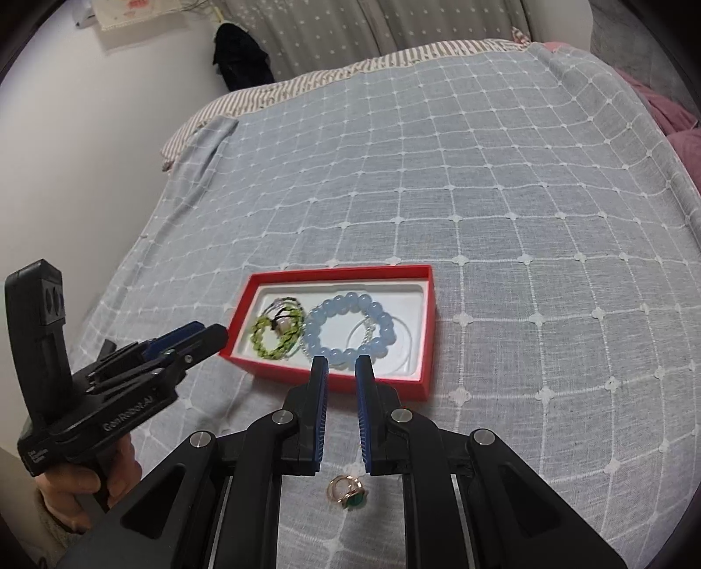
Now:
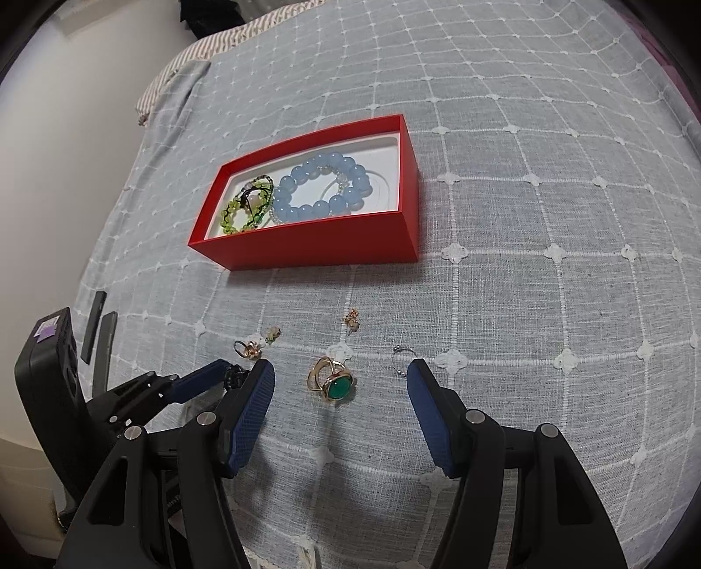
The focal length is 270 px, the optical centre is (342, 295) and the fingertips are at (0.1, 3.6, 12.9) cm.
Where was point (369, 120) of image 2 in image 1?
[399, 266]
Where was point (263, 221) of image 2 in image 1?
[293, 349]
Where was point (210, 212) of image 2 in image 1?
[240, 321]
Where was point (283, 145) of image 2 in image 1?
[313, 272]
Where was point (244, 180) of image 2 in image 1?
[273, 293]
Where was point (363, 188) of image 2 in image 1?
[388, 338]
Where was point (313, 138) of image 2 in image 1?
[343, 272]
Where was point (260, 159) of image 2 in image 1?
[290, 278]
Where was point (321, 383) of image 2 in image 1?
[339, 495]
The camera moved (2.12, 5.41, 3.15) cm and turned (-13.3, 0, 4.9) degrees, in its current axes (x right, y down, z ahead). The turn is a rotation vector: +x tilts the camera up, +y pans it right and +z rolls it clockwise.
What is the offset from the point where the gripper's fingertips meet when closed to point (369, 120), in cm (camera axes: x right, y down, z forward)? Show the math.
Match in image 1: (399, 266)
Lens distortion: too large to triangulate
Estimated depth ≈ 16.5 cm
Right of the camera ≈ 2.0 cm
Down from the camera ≈ -12.7 cm
From the fingertips = (right, down, depth) - fingertips = (2.0, -12.7, 16.5) - (0.1, 3.6, 12.9) = (1.9, -16.3, 3.6) cm
Between the fingers? no
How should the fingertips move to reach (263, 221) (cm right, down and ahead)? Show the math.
Match in image 1: (293, 349)
Lens distortion: too large to triangulate
Estimated depth ≈ 20.1 cm
Right of the camera ≈ -6.3 cm
Down from the camera ≈ -5.8 cm
From the fingertips = (right, down, depth) - fingertips = (-6.3, -5.8, 20.1) - (0.1, 3.6, 12.9) = (-6.4, -9.4, 7.2) cm
Between the fingers? no
